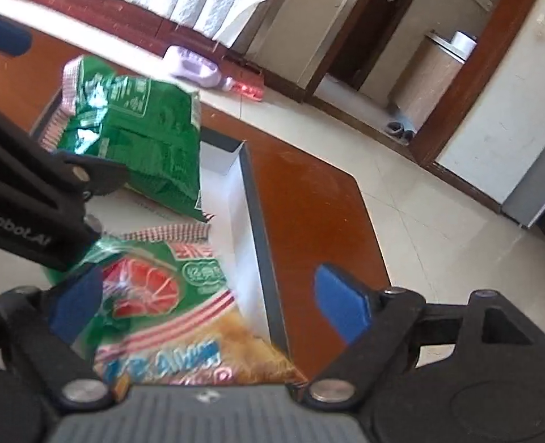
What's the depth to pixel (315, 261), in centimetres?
It's roughly 41.4 cm from the lens.
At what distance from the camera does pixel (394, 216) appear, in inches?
75.4 in, roughly.
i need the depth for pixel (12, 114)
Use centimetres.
Depth: 32.3 cm.
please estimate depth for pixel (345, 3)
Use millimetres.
Roughly 2075 mm from the viewpoint.
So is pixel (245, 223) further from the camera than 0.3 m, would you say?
Yes.
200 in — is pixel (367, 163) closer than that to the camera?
Yes.
